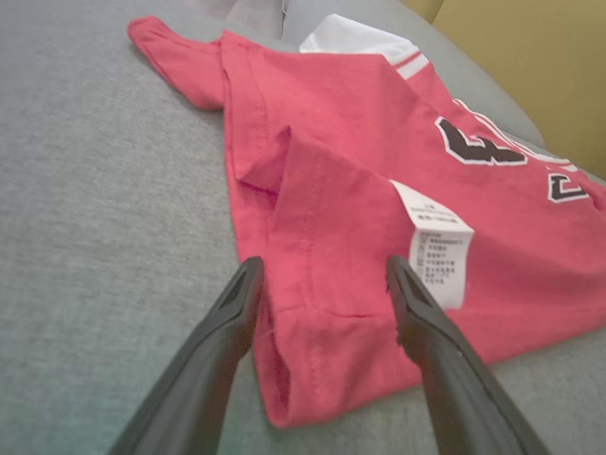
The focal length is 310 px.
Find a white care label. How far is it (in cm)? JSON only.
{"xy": [440, 242], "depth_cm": 12.0}
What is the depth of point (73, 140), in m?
0.117
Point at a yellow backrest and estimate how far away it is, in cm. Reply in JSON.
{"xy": [582, 83], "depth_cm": 66.4}
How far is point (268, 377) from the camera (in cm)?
9.3
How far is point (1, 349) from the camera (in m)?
0.075
